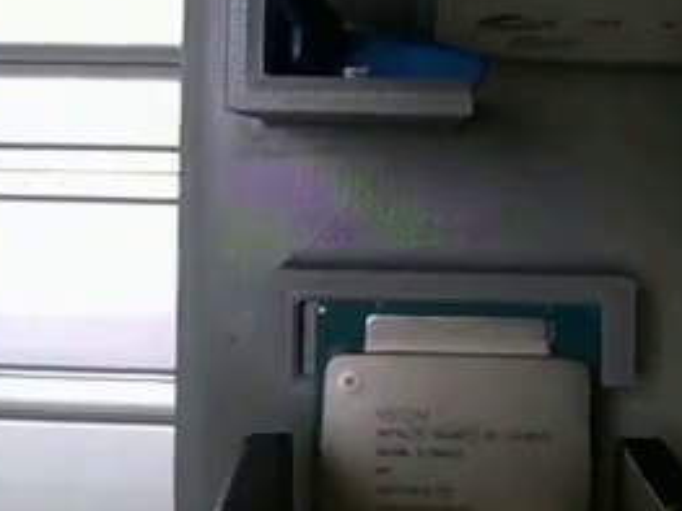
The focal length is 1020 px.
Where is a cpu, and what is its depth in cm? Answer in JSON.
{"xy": [455, 473], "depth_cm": 15.4}
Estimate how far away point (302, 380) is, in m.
0.164
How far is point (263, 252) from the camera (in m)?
0.169
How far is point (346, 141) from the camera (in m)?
0.168
